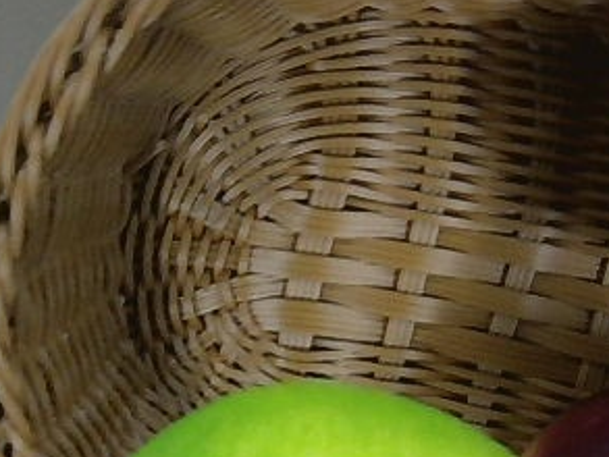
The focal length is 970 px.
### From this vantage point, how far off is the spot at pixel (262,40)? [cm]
28.6 cm.

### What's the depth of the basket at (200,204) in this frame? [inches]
11.7 in.

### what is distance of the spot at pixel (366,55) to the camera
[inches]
11.5 in.

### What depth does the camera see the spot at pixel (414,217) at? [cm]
30.3 cm.

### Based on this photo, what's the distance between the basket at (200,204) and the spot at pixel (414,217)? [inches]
2.6 in.

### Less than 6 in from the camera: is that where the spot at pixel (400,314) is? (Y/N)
N.

